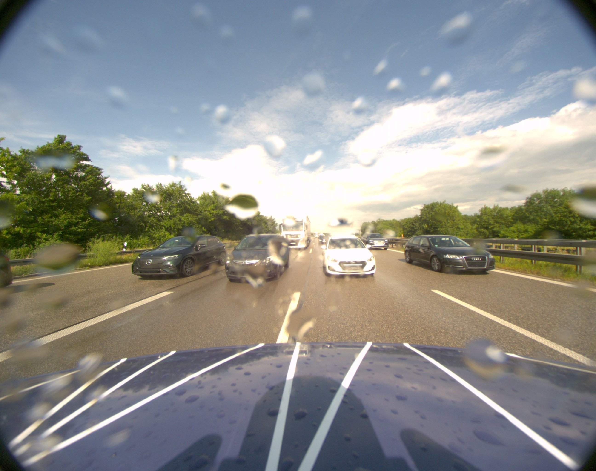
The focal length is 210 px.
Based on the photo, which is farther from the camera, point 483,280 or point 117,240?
point 117,240

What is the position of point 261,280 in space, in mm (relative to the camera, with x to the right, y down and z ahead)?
(-1192, 1347, 6547)

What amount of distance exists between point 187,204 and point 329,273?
1061 inches

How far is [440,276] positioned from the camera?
7.80 metres

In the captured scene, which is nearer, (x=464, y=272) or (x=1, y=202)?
(x=464, y=272)

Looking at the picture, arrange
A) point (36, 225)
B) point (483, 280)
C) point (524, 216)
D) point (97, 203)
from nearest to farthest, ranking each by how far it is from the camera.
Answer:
point (483, 280) < point (36, 225) < point (97, 203) < point (524, 216)

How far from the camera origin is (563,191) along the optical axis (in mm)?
34134

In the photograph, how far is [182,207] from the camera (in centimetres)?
2817

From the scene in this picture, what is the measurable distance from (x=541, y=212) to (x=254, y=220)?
183ft

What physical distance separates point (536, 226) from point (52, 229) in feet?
189

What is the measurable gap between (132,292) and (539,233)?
47624 mm

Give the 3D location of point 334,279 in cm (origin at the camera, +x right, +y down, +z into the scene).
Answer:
(128, 153, 767)

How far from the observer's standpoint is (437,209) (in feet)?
205

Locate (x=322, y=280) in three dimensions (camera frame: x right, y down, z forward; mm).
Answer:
(861, 1539, 7609)

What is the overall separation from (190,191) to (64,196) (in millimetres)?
14767

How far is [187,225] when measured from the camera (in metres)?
26.9

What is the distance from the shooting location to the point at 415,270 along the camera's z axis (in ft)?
29.2

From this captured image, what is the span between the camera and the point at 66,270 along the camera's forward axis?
435 inches

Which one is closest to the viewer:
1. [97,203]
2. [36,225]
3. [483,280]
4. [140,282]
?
[483,280]

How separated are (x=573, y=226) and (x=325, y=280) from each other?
37034mm

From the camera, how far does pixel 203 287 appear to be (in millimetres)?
7010

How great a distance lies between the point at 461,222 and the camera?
57782 mm

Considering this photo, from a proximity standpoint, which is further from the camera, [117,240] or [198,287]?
[117,240]
